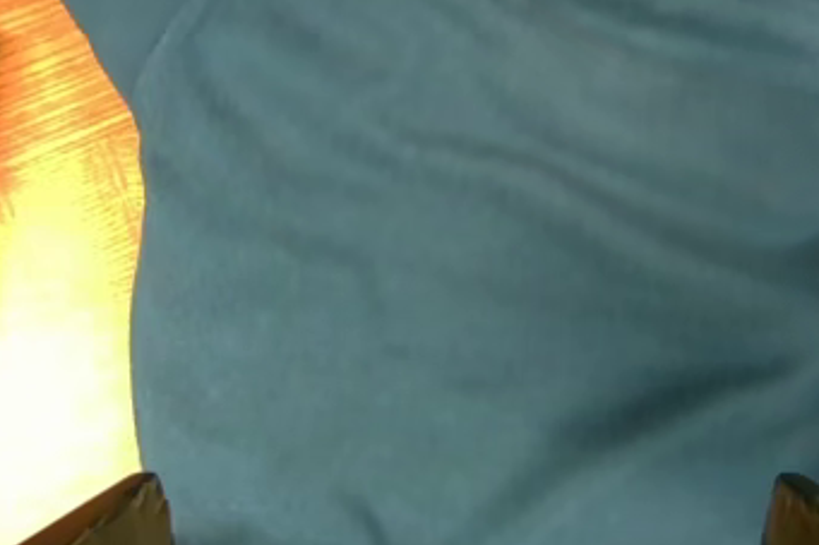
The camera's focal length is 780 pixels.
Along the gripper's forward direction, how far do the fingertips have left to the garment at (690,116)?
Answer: That'd be 209 mm.
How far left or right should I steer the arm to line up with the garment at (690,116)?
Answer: Just about 80 mm right.
